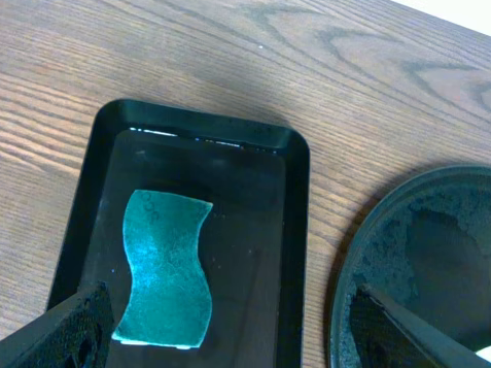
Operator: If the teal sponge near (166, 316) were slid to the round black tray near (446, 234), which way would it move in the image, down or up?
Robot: Up.
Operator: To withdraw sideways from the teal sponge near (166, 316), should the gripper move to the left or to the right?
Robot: Right.
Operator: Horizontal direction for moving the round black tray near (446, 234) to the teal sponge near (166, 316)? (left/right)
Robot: Left.
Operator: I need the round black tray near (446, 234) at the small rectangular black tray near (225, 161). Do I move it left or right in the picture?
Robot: Left.
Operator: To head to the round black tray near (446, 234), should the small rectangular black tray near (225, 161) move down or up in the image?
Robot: Down.
